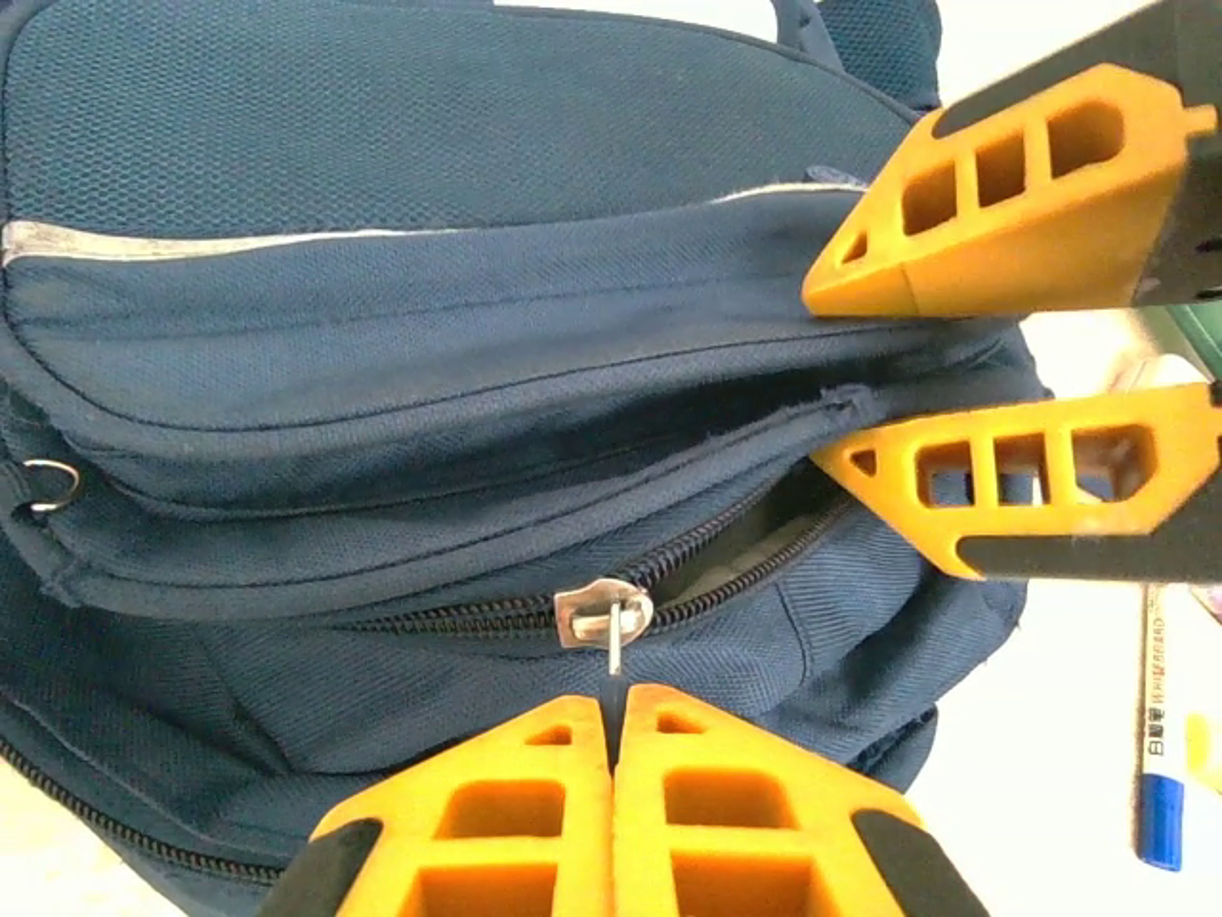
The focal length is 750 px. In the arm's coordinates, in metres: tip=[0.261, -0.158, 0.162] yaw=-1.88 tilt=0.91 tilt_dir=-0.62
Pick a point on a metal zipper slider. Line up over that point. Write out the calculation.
Metal zipper slider: at (608, 612)
Where the gripper would land: (429, 744)
Gap right in the image ≈ 0.001 m
Gap up in the image ≈ 0.015 m
Image right, in the arm's axes = (cos(yaw), sin(yaw)) = (cos(-1.88), sin(-1.88)) = (-0.304, -0.953)
Image up, in the arm's axes = (-sin(yaw), cos(yaw)) = (0.953, -0.304)
Move = gap right · image right + gap up · image up = 0.001 · (-0.304, -0.953) + 0.015 · (0.953, -0.304) = (0.014, -0.006) m
Goal = tip + move = (0.261, -0.158) + (0.014, -0.006) = (0.275, -0.164) m
Length of the move = √(0.014² + (-0.006)²) = 0.015 m
Lined up to begin with (within 0.02 m)? 0.015 < 0.02, so yes
